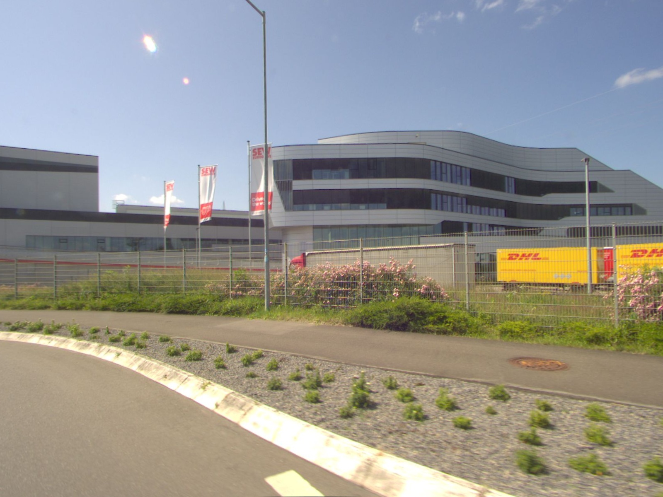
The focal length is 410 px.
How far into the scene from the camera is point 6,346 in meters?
8.04

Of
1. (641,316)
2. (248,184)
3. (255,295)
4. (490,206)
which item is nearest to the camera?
(641,316)

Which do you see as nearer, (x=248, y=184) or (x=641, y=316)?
(x=641, y=316)

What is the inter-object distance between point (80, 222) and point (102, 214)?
4.02 m

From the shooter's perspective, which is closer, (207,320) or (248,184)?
(207,320)

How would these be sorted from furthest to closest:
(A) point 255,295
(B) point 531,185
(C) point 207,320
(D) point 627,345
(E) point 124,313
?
(B) point 531,185 > (E) point 124,313 > (A) point 255,295 > (C) point 207,320 > (D) point 627,345

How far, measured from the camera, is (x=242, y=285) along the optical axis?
12.5 meters

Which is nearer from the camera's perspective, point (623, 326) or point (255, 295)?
point (623, 326)

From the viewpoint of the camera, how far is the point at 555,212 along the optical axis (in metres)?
76.1

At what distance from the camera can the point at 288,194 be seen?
55.1m

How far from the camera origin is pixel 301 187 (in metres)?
55.0

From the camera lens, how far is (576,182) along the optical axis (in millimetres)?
76800

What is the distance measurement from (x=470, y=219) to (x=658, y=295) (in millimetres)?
57635

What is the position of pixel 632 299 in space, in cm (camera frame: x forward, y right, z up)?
(801, 568, -93)

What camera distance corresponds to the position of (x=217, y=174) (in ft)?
96.8

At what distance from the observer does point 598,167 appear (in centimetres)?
7858

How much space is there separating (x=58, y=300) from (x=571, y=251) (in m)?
36.2

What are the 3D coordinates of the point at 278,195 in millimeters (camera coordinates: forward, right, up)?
(55405, -7317, 6992)

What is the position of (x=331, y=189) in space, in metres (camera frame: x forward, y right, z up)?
(55.20, -0.12, 7.72)

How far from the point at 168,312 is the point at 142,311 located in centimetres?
124

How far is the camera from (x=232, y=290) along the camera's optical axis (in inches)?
493

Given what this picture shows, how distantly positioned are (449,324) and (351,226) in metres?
50.0

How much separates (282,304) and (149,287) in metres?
6.26
